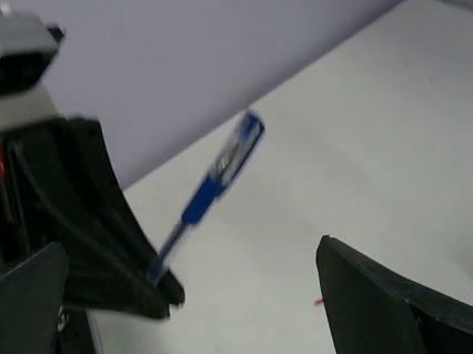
Q: How far is the blue pen at (210, 194) from the end effector fingertips? A rough figure will do.
A: Looks like 2 inches.
